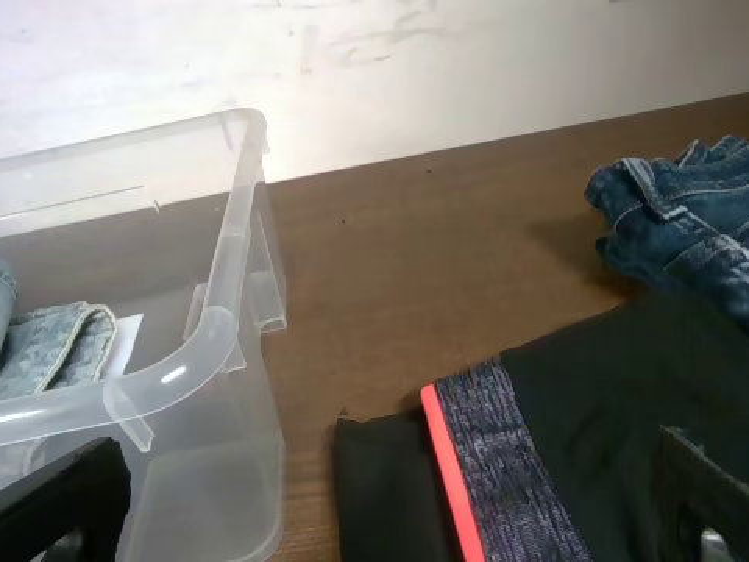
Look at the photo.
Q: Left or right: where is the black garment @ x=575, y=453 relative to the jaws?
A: Right
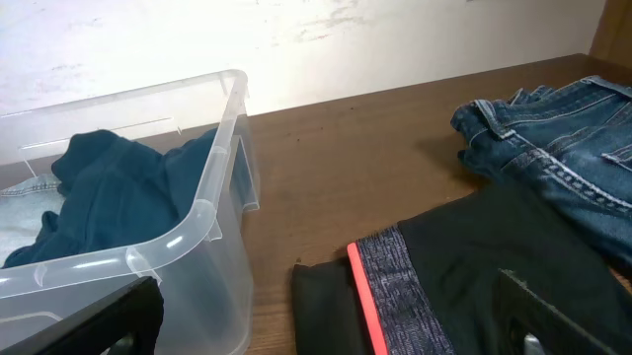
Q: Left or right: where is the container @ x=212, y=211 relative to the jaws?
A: Left
